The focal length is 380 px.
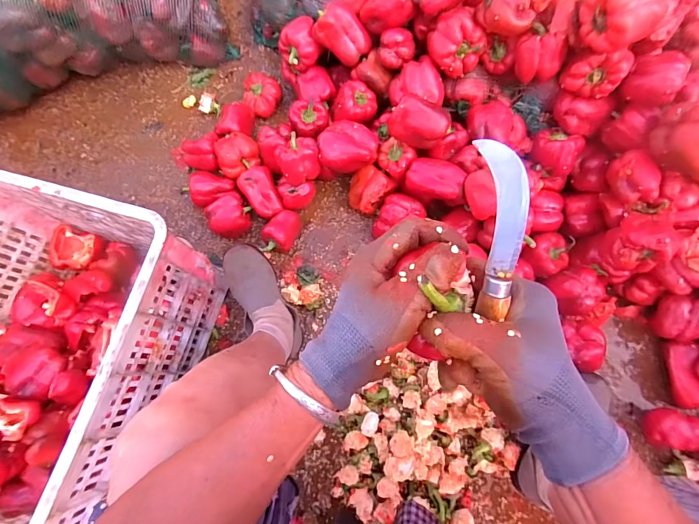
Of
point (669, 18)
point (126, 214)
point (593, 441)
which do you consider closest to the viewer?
point (593, 441)

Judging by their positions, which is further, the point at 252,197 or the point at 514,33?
the point at 252,197

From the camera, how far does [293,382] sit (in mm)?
256

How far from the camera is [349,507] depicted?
25.98 inches

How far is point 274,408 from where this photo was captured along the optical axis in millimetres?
250

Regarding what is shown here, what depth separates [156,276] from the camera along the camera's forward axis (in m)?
0.513

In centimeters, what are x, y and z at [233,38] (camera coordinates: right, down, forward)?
(-30.2, -57.8, 96.7)

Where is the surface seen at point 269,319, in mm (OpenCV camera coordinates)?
(-136, 98, 638)

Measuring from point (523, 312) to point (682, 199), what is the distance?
622mm

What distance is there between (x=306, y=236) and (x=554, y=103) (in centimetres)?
53.6

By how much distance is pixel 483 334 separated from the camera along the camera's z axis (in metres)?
0.232

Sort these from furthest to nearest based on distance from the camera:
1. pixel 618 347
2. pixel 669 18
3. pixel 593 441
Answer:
pixel 618 347 → pixel 669 18 → pixel 593 441

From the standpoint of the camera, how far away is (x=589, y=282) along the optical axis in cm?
67.5

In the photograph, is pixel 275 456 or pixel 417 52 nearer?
pixel 275 456

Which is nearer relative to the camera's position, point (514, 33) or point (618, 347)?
point (514, 33)

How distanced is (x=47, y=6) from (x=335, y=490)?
106.7cm

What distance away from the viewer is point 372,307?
9.73 inches

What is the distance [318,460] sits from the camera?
2.301 ft

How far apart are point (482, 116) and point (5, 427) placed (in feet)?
3.044

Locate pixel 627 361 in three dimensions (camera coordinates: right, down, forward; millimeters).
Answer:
(550, 197, 752)

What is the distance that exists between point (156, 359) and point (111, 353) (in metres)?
0.118

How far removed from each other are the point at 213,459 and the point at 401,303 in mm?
156

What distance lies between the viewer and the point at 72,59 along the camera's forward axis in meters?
0.823
